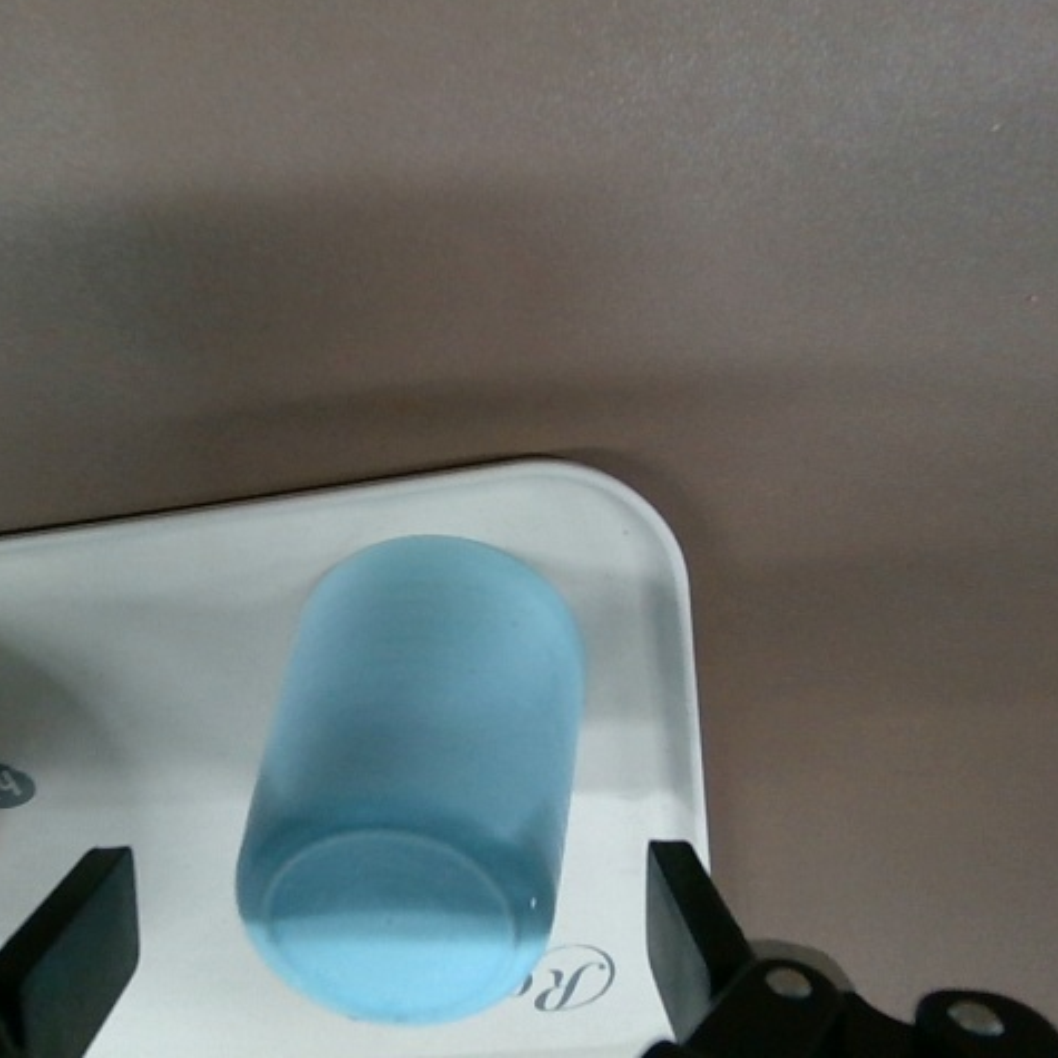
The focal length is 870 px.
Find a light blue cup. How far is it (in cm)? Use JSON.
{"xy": [402, 851], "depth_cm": 13.6}
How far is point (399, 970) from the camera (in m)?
0.142
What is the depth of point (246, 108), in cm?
17.9
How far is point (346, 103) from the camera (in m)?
0.178
